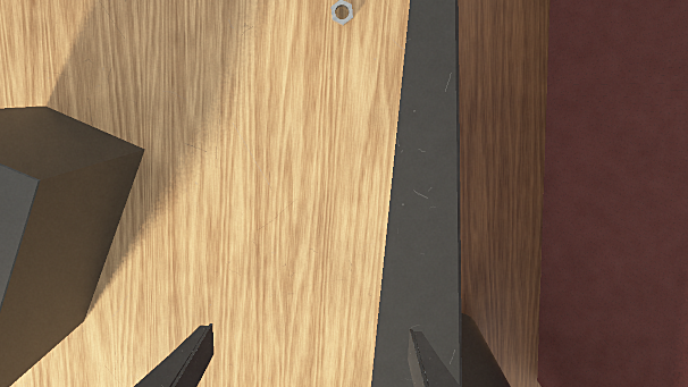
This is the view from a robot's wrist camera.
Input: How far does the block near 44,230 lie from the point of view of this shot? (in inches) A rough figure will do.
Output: It's about 7 inches away.
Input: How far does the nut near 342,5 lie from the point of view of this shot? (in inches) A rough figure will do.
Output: It's about 8 inches away.
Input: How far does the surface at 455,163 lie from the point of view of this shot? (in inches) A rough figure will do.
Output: It's about 9 inches away.
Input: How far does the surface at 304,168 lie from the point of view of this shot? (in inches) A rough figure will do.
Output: It's about 9 inches away.
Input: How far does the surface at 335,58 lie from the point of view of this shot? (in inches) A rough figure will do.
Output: It's about 9 inches away.
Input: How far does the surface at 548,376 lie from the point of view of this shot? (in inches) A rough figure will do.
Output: It's about 35 inches away.
